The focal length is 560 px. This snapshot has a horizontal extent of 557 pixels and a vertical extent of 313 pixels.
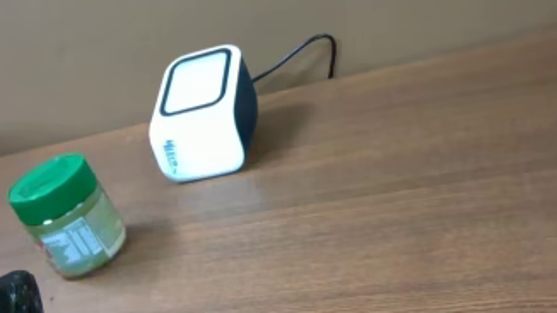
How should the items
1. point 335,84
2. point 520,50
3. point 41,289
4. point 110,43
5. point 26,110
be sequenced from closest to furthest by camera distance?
point 41,289 → point 520,50 → point 335,84 → point 110,43 → point 26,110

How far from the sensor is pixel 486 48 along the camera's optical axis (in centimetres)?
56.8

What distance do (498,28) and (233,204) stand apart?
34.0cm

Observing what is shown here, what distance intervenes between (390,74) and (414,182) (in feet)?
0.66

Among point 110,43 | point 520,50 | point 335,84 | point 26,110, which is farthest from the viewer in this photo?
point 26,110

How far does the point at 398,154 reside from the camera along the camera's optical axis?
1.521 feet

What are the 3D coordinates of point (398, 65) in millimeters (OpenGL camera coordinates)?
(134, 101, -603)

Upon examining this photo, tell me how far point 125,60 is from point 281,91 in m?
0.20

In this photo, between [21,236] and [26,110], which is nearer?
[21,236]

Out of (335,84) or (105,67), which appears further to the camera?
(105,67)

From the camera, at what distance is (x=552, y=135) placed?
1.349ft

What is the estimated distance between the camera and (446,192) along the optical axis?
402 mm

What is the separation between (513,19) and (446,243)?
12.65 inches

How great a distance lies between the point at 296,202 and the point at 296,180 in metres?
0.03

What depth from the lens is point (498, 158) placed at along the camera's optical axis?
41.3 cm

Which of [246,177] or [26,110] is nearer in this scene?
[246,177]

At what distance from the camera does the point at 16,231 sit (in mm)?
590

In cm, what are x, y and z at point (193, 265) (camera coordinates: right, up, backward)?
(-6.3, -8.2, -43.7)

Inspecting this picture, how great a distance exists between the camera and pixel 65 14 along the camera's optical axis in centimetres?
67.1

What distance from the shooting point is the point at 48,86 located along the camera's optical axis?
735 mm

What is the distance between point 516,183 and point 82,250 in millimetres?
337

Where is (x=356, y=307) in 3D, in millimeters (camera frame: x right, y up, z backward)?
(48, -90, -345)

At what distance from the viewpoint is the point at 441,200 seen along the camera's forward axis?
15.58 inches
